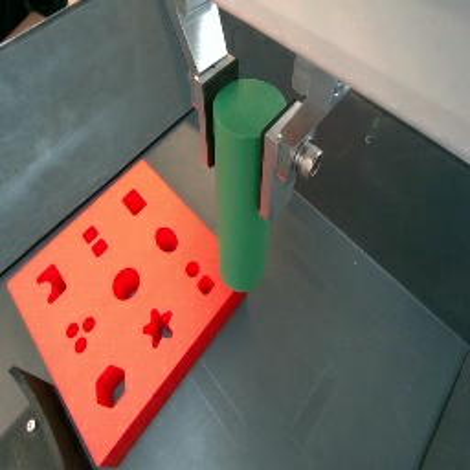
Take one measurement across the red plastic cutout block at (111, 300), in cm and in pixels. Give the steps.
Real size: about 23.1 cm
Edges: (55, 239), (181, 377)
Size in pixels = sqrt((181 - 55)^2 + (377 - 239)^2) = 187 px
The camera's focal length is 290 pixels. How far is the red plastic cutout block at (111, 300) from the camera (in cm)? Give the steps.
Depth = focal length * real size / size in pixels = 290 * 23.1 / 187 = 35.8 cm
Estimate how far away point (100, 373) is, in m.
0.323
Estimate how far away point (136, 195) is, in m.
0.435
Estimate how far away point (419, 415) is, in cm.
33.7
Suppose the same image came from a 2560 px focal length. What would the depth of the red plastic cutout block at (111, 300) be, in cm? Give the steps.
Depth = focal length * real size / size in pixels = 2560 * 23.1 / 187 = 316.2 cm
